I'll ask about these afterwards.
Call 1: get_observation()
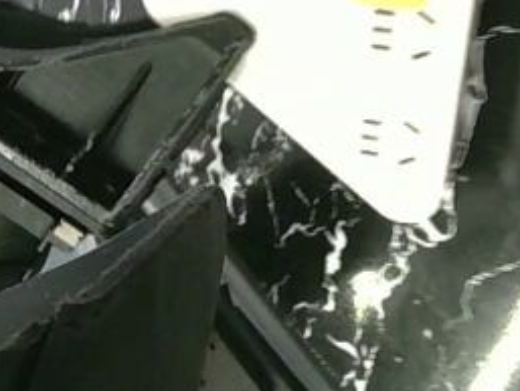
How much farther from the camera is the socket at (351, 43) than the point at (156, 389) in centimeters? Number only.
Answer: 14.8
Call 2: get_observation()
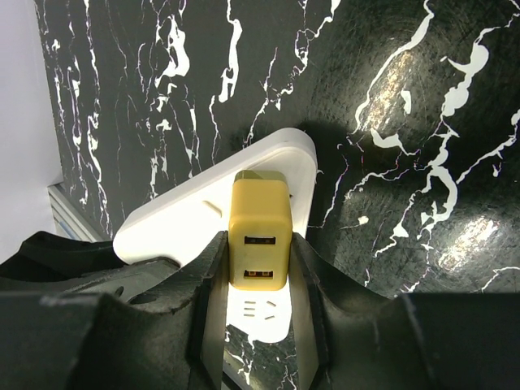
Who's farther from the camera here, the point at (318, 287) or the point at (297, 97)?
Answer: point at (297, 97)
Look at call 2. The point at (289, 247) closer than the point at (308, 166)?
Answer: Yes
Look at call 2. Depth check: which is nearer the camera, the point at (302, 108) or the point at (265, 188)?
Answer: point at (265, 188)
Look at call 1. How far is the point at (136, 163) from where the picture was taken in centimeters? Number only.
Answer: 29.7
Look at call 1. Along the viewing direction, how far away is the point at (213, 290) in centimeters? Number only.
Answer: 15.2
